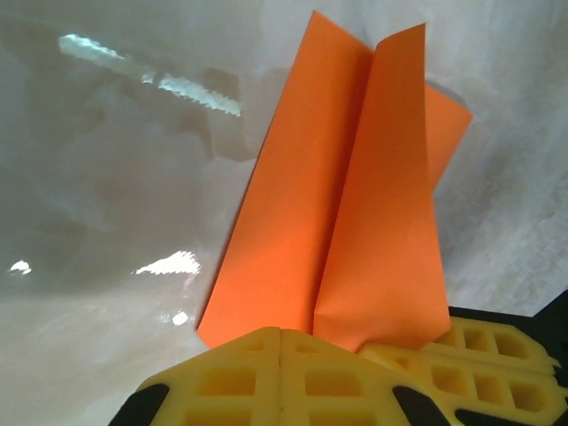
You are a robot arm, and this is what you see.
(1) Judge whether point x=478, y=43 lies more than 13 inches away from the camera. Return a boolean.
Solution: False
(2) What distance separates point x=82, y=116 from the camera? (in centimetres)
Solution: 7.0 centimetres
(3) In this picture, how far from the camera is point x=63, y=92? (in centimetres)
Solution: 6.6 centimetres
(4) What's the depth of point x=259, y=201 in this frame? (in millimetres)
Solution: 106 millimetres
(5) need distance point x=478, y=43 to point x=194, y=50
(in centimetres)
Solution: 11.0 centimetres
